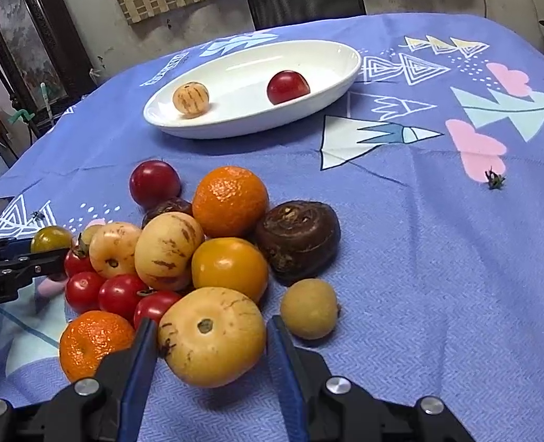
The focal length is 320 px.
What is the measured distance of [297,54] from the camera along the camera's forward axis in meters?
0.41

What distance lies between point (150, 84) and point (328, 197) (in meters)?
0.48

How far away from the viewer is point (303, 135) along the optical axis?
280mm

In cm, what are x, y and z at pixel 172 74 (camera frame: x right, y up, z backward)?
(-17.4, 27.8, -54.1)

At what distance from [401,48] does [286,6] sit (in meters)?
0.85

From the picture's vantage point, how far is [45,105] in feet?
4.78

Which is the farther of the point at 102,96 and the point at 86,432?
the point at 102,96

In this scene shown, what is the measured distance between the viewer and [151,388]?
13.8cm

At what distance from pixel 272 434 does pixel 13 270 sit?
18.2 cm

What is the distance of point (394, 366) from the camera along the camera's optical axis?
12.4 centimetres

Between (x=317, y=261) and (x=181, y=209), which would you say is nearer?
(x=317, y=261)

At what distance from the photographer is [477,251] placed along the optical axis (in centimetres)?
15.4

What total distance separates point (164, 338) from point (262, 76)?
38.0 cm

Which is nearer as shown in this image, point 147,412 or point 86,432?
point 86,432

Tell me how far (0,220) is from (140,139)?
211 millimetres

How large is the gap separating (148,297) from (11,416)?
0.338ft

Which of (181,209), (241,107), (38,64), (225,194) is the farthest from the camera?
(38,64)

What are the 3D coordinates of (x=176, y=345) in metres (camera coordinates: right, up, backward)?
(-0.035, -0.047, -0.113)

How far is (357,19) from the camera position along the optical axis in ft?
1.77

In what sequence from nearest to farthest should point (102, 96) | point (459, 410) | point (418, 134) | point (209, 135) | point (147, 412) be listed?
point (459, 410), point (147, 412), point (418, 134), point (209, 135), point (102, 96)

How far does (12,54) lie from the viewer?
4.105ft

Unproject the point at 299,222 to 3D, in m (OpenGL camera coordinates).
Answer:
(0.015, 0.000, -0.169)

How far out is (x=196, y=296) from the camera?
12.8 cm
